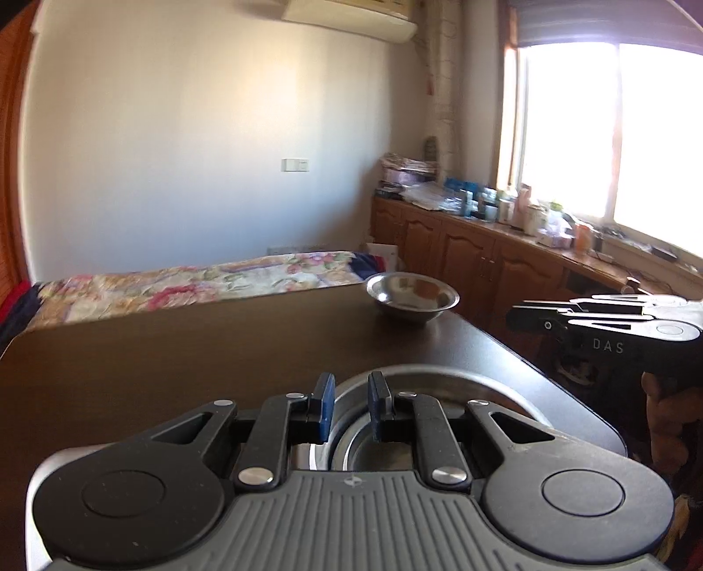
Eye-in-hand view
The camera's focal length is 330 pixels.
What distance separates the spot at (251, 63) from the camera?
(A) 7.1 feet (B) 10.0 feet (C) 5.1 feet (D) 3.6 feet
C
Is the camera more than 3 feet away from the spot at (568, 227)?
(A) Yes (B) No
A
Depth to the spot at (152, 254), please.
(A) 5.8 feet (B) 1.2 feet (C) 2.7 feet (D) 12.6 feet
A
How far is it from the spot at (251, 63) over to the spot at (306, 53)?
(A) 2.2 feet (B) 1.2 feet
B
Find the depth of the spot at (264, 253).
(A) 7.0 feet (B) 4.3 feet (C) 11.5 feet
A
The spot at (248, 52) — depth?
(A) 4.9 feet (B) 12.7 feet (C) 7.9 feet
A
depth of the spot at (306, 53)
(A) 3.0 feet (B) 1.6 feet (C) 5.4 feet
C
